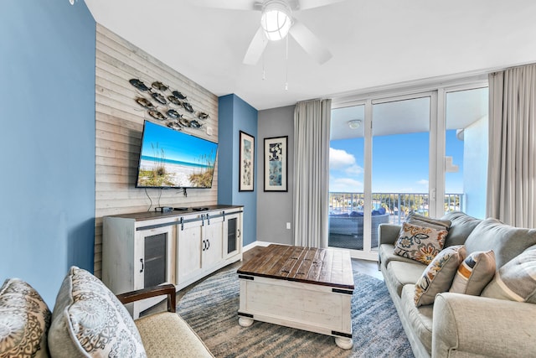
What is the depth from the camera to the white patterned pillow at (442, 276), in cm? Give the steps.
Opposite edges: (459, 245), (418, 307)
Physical span across the view ≈ 41.9 cm
Apparent span = √((459 − 418)² + (307 − 245)²) = 74 px
Focal length ≈ 220 px
Depth = focal length × physical span / apparent span = 220 × 41.9 / 74 = 124.6 cm
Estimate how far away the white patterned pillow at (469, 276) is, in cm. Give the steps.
Opposite edges: (448, 291), (493, 251)
Physical span across the view ≈ 29.2 cm
Apparent span = √((493 − 448)² + (291 − 251)²) = 60 px
Depth = focal length × physical span / apparent span = 220 × 29.2 / 60 = 107.1 cm
